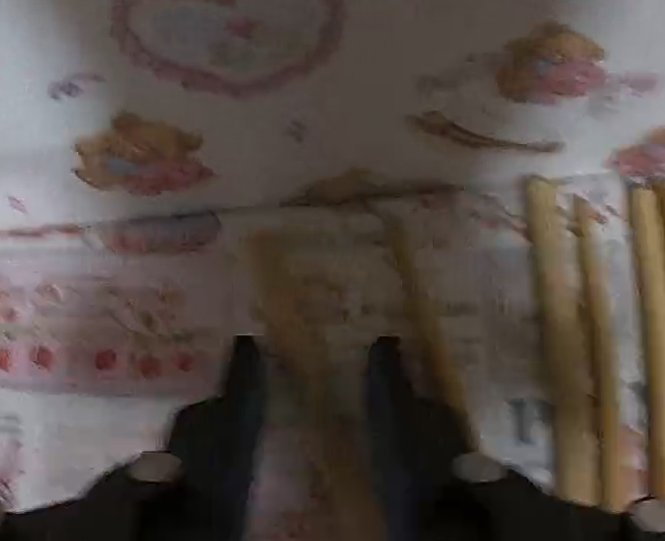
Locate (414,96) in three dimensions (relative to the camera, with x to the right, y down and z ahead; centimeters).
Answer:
(1.6, -3.2, 10.7)

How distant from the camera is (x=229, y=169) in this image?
0.125m

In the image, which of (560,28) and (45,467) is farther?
(45,467)

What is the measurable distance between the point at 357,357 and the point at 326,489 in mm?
30

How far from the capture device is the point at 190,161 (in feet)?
0.391

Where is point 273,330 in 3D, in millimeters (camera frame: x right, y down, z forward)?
(-13, 14, 135)

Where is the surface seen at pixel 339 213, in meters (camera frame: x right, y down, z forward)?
(0.002, -0.014, 0.145)

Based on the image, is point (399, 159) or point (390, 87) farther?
point (399, 159)

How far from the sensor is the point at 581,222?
0.145m

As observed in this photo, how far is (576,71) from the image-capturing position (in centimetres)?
10.3

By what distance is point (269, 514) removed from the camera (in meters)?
0.121

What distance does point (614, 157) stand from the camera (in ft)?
0.456

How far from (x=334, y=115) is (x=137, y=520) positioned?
0.258 feet

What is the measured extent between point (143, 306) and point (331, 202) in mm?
52

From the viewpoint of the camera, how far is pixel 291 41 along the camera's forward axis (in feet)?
0.291

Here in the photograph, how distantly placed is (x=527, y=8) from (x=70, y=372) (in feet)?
0.403

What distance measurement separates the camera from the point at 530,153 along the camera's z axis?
0.133 metres

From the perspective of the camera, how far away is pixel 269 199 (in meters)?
0.140

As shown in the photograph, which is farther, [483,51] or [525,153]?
[525,153]

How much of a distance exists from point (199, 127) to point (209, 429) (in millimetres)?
56

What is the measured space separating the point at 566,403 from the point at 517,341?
0.063 feet
